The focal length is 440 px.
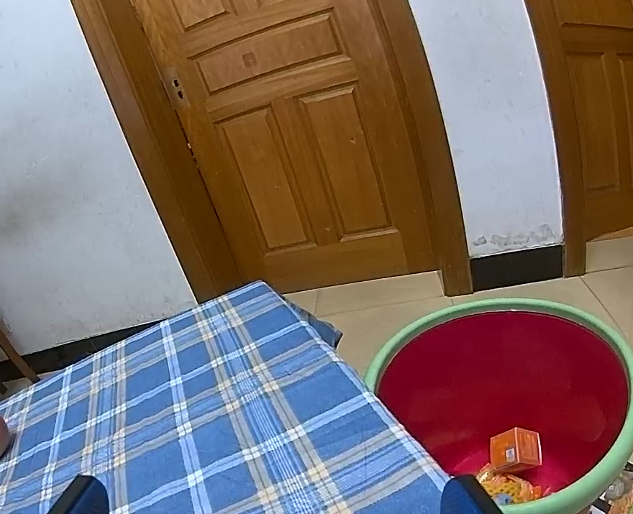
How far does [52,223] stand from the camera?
4.954 feet

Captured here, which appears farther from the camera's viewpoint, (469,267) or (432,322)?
(469,267)

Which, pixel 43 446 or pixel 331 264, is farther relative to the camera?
pixel 331 264

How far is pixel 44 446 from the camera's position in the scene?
1.218 feet

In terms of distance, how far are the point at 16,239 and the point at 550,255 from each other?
204.3cm

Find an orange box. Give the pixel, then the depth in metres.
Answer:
(515, 448), 0.444 metres

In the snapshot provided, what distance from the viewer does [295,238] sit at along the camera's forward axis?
1.714m

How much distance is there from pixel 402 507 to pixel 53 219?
169.3cm

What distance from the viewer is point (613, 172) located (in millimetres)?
1524

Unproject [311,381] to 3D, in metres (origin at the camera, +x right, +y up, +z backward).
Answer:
(-0.003, -0.105, -0.364)

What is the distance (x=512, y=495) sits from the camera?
421 mm

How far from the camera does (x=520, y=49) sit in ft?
3.709

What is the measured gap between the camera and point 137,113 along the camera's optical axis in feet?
4.341

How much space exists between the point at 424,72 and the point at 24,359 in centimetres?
212.2

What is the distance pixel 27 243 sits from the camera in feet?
5.085

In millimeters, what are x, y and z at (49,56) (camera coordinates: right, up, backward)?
(-887, 772, -1244)

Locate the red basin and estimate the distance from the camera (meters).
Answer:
[623,433], 0.238 meters

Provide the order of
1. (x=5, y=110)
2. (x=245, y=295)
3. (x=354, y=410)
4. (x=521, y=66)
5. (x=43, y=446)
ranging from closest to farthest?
1. (x=354, y=410)
2. (x=43, y=446)
3. (x=245, y=295)
4. (x=521, y=66)
5. (x=5, y=110)

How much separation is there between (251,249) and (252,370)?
53.99 inches
